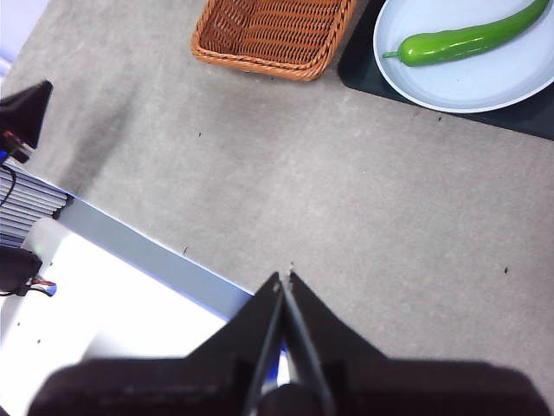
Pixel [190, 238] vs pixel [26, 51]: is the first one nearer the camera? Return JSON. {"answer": true}
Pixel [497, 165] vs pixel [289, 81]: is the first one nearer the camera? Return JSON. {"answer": true}
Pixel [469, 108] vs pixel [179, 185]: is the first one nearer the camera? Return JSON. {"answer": true}
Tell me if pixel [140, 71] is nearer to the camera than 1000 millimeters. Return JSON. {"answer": true}
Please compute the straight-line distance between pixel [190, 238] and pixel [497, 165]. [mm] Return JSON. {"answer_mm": 344}
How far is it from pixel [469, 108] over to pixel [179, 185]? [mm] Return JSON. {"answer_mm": 348}
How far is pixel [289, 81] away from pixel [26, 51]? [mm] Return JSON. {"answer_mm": 555}
